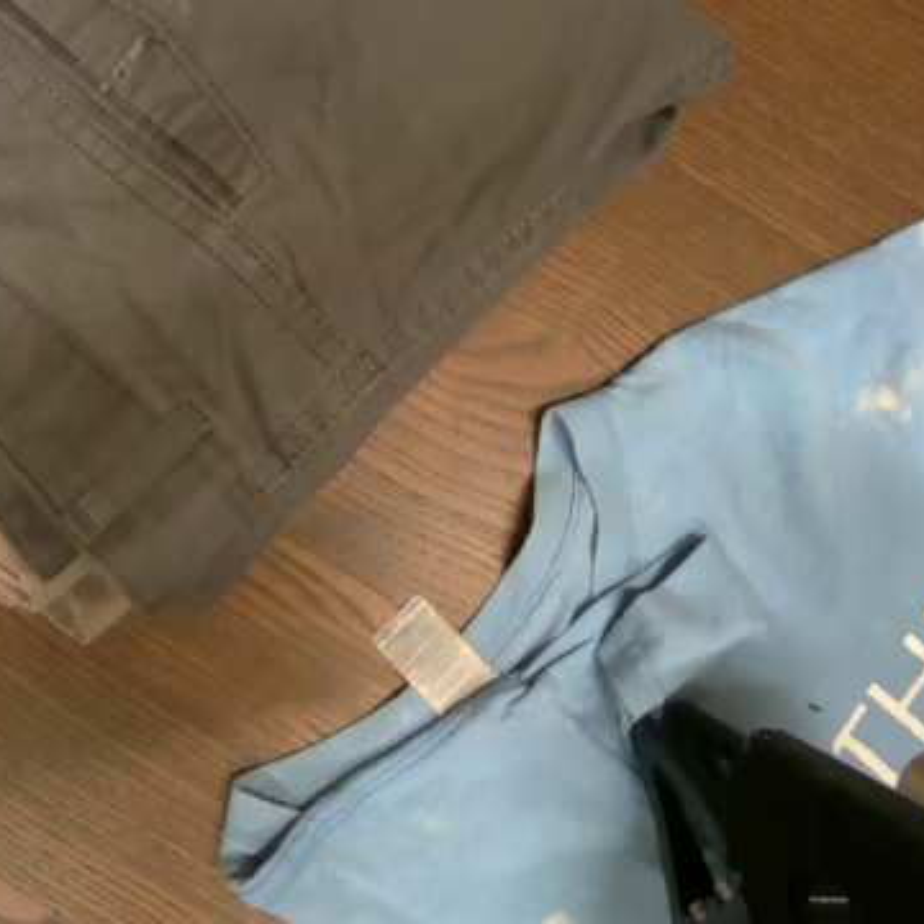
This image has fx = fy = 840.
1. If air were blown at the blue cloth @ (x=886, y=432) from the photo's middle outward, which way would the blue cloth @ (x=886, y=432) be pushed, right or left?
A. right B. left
A
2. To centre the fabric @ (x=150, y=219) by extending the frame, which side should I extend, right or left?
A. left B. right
A
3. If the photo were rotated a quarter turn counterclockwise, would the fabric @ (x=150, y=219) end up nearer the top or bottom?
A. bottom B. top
A
